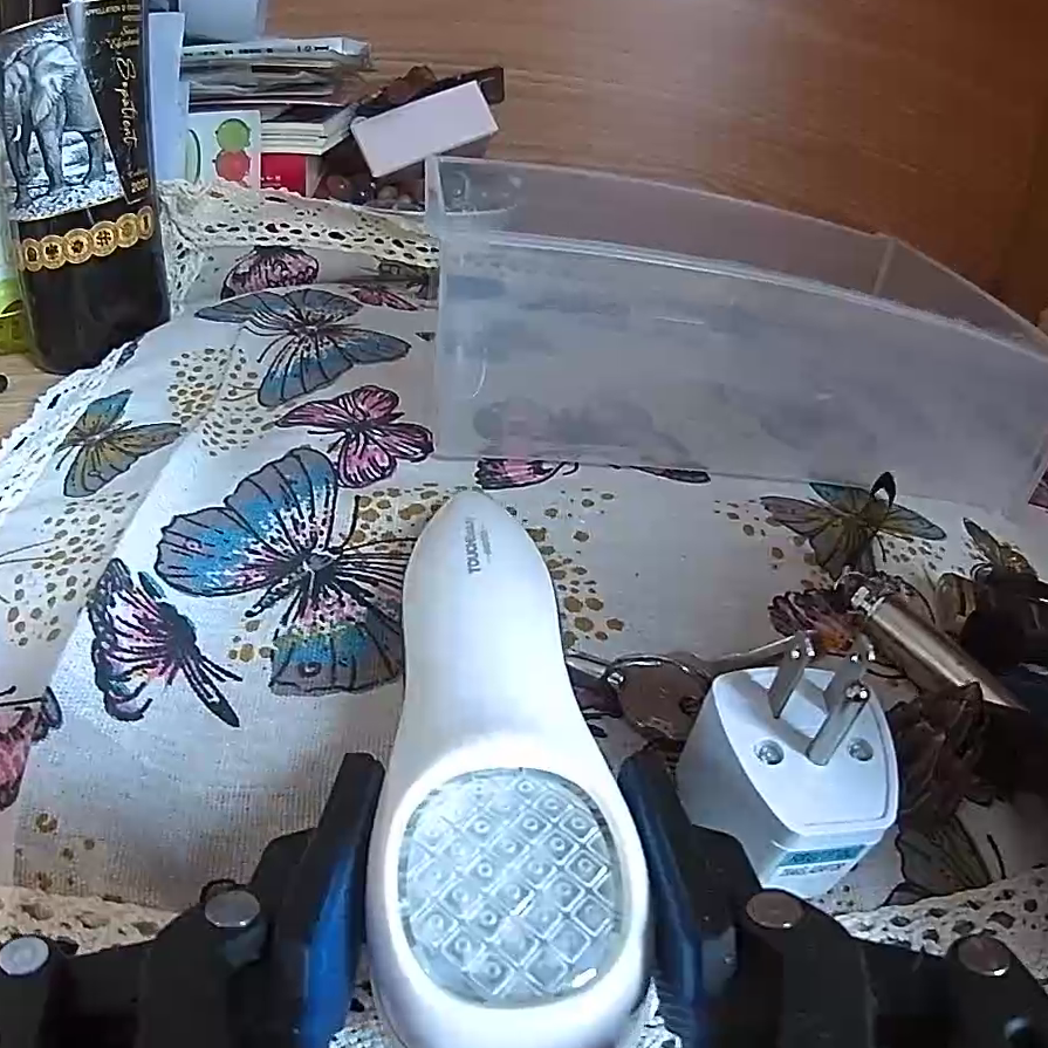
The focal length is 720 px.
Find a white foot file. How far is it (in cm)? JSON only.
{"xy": [507, 872], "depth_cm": 8.9}
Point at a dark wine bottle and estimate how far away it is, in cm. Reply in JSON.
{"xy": [84, 201], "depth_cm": 22.1}
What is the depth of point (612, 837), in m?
0.093
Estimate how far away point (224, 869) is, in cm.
11.5
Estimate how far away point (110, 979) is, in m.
0.065
